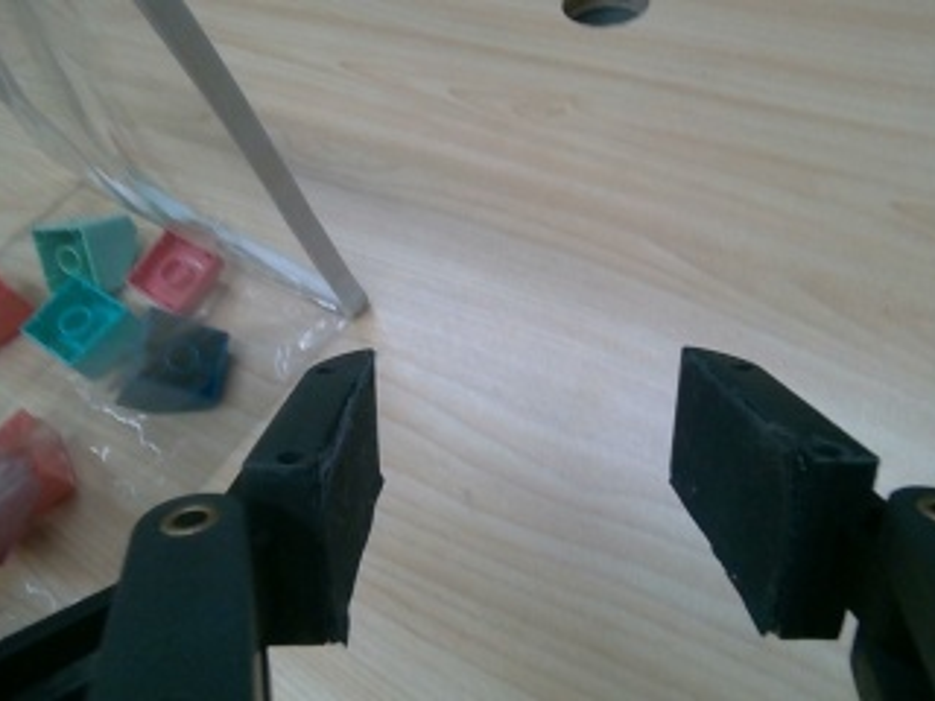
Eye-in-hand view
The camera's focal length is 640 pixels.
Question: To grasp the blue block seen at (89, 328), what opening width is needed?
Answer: 3.7 cm.

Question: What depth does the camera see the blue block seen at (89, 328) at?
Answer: 25.1 cm.

